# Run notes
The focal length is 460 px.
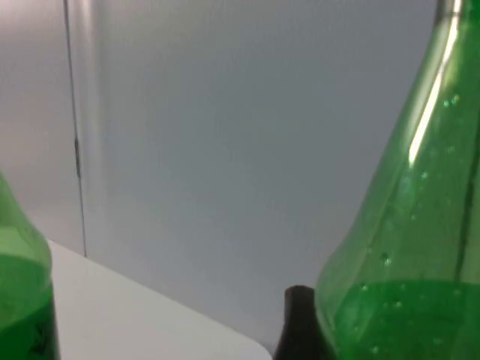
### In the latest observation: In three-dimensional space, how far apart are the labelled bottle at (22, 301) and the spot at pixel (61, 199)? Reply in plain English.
The direct distance between the labelled bottle at (22, 301) and the spot at pixel (61, 199) works out to 14.2 centimeters.

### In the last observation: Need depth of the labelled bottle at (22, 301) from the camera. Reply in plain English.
Seen from the camera, the labelled bottle at (22, 301) lies at a depth of 57.3 centimeters.

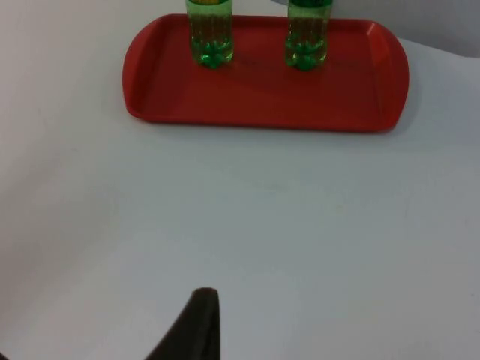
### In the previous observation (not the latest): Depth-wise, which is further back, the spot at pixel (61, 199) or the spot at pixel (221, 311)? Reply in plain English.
Seen from the camera, of the spot at pixel (61, 199) and the spot at pixel (221, 311) the further one is the spot at pixel (61, 199).

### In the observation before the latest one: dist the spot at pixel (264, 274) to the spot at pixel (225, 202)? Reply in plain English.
The 3D distance between the spot at pixel (264, 274) and the spot at pixel (225, 202) comes to 6.4 centimeters.

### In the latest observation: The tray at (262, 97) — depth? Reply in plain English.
The tray at (262, 97) has a depth from the camera of 62.2 centimeters.

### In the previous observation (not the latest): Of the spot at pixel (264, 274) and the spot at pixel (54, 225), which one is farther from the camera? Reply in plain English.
Seen from the camera, of the spot at pixel (54, 225) and the spot at pixel (264, 274) the further one is the spot at pixel (54, 225).

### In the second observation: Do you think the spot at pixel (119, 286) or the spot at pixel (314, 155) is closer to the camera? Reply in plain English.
Depth-wise, of the spot at pixel (119, 286) and the spot at pixel (314, 155), the nearer is the spot at pixel (119, 286).

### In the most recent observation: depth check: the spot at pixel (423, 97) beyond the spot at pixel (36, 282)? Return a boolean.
True

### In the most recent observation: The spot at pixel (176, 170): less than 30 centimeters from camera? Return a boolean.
False

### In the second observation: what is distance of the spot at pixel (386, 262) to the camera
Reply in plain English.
Looking through the camera, the spot at pixel (386, 262) is about 45.4 centimeters away.

